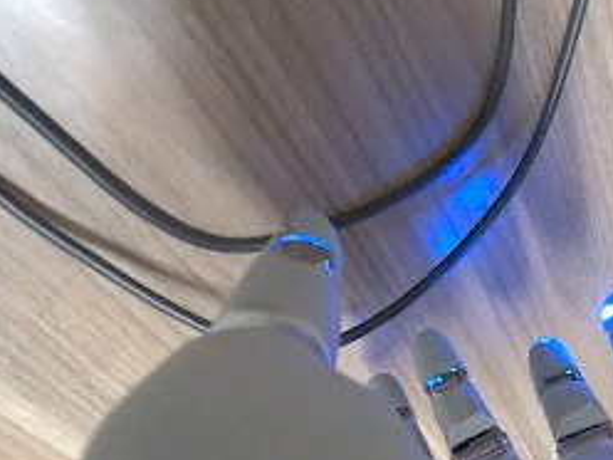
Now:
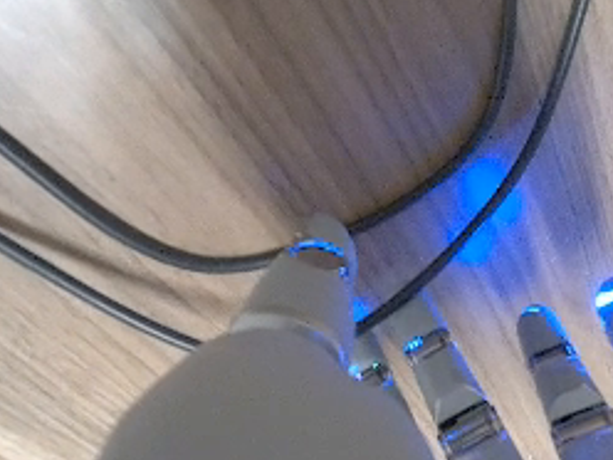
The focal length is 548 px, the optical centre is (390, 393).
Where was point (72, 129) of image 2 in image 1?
[104, 111]
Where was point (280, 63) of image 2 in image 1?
[297, 54]
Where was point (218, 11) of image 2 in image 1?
[242, 4]
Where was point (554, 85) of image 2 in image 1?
[555, 85]
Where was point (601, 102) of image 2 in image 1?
[593, 100]
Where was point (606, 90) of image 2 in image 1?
[598, 88]
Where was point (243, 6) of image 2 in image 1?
[265, 0]
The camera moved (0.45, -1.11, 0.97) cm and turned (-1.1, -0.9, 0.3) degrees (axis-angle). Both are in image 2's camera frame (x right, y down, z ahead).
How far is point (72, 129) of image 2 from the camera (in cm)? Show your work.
Match in image 1: (104, 111)
Lens distortion: small, but non-square pixels can throw off triangulation
Estimated depth ≈ 13.4 cm
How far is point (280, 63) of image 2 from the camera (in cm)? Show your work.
Match in image 1: (297, 54)
Lens distortion: small, but non-square pixels can throw off triangulation
Estimated depth ≈ 14.1 cm
